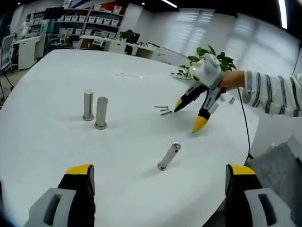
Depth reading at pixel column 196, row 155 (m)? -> 0.253 m
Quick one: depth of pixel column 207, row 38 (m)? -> 2.381 m
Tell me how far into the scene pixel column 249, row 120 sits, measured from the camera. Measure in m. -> 0.772 m
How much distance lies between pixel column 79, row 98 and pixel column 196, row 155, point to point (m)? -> 0.332 m
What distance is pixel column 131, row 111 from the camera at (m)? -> 0.313 m
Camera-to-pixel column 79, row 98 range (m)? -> 0.278 m
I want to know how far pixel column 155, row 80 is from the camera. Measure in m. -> 0.595 m
